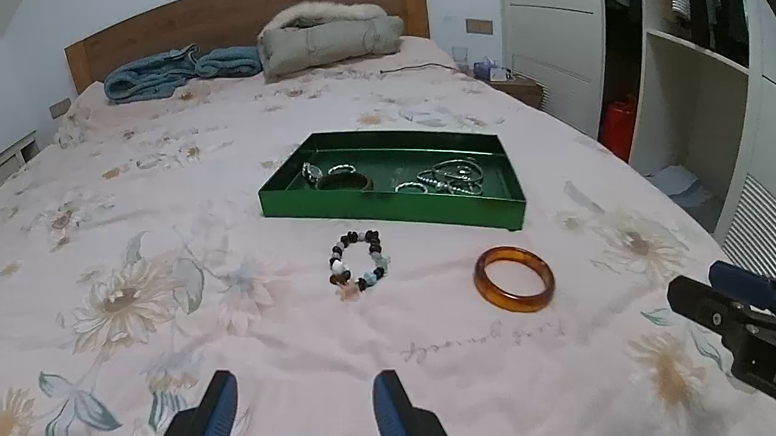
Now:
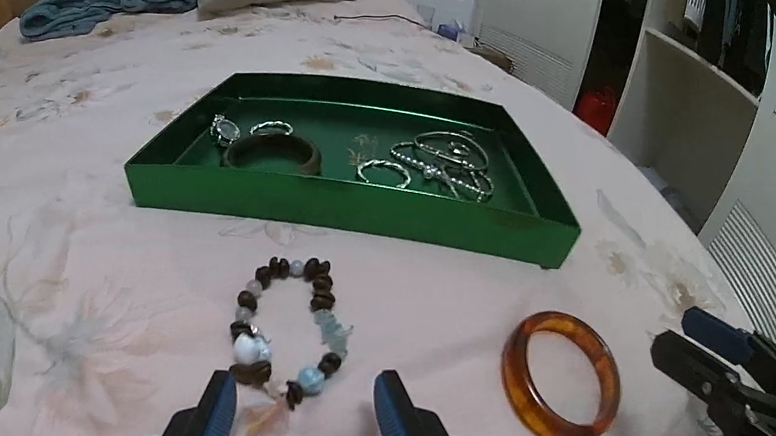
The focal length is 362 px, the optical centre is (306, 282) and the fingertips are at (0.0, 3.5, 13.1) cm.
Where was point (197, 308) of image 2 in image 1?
[311, 255]
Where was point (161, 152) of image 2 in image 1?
[276, 185]
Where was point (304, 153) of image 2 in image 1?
[363, 182]
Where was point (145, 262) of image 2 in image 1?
[278, 239]
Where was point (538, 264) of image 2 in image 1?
[506, 228]
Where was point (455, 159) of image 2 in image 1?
[459, 177]
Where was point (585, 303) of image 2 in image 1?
[537, 246]
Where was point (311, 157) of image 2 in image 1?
[367, 184]
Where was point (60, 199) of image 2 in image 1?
[211, 214]
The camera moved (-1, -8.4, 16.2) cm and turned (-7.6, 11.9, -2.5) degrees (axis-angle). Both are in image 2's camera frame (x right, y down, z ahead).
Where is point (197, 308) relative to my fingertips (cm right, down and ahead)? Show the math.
Same point in image 1: (311, 255)
Lens distortion: small
Without the rotation = (311, 255) rotated by (7.6, -11.9, 2.5) degrees = (237, 203)
Shift in y = 203 − 308 = -105 px
Pixels from centre = 203 − 282 = -79 px
Depth = (focal length × move down − pixels from centre × move ahead) ÷ shift = (362 × (-8.4) − (-79) × 16.2) ÷ (-105) = (-3040.8 − (-1279.8)) ÷ (-105) = -1761 ÷ (-105) = 16.8 cm
Right of the camera = (x − centre x) × depth ÷ focal length = (197 − 306) × 16.8 ÷ 362 = -5.1 cm
Down from the camera = (y − centre y) × depth ÷ focal length = (308 − 282) × 16.8 ÷ 362 = 1.2 cm
From the fingertips = (right, down, depth) − fingertips = (-5.1, 1.2, 16.8) − (0.0, 3.5, 13.1) = (-5.1, -2.3, 3.7) cm
Between the fingers? no
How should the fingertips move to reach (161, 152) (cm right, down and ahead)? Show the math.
Same point in image 1: (276, 185)
Lens distortion: too large to triangulate
Depth by eye ≈ 24.7 cm
Right of the camera ≈ -11.0 cm
Down from the camera ≈ -9.9 cm
From the fingertips = (right, down, depth) − fingertips = (-11.0, -9.9, 24.7) − (0.0, 3.5, 13.1) = (-11.0, -13.4, 11.6) cm
Between the fingers? no
